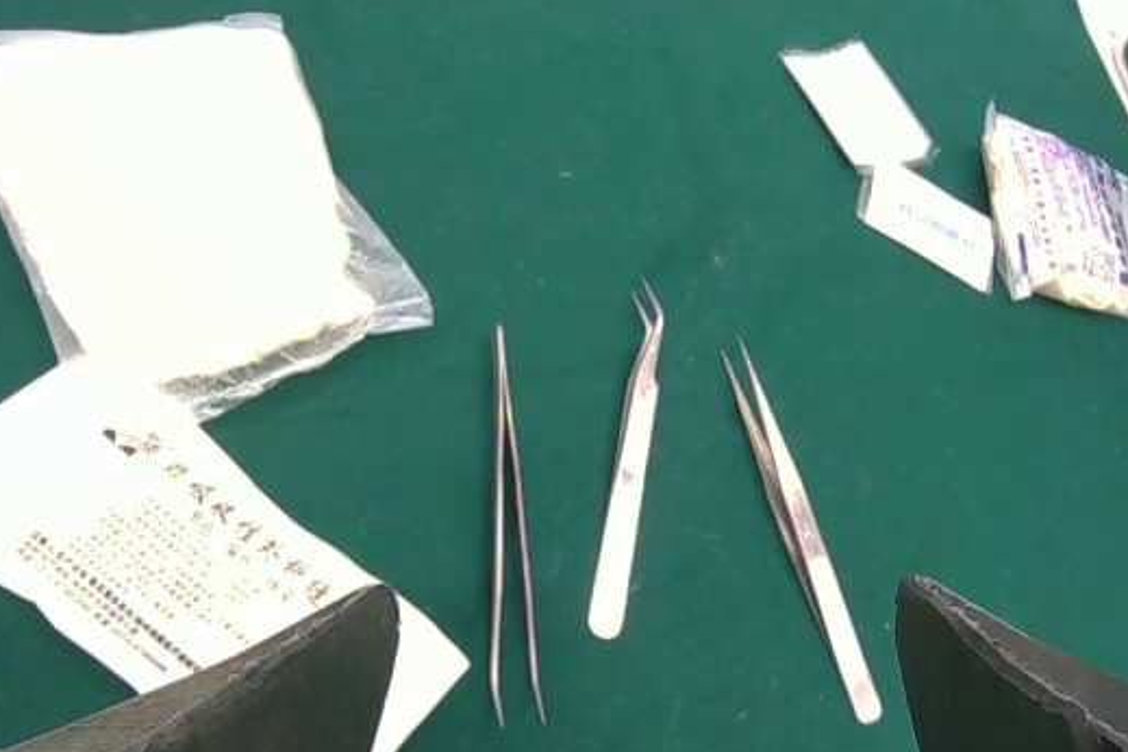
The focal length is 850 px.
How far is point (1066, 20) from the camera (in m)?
0.510
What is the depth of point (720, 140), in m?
0.347
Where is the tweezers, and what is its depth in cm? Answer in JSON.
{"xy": [644, 392], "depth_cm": 28.0}
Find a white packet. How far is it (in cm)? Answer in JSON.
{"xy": [198, 253], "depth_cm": 22.3}
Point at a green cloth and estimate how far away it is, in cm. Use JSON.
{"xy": [566, 116], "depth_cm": 31.8}
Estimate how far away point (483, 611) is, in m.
0.234
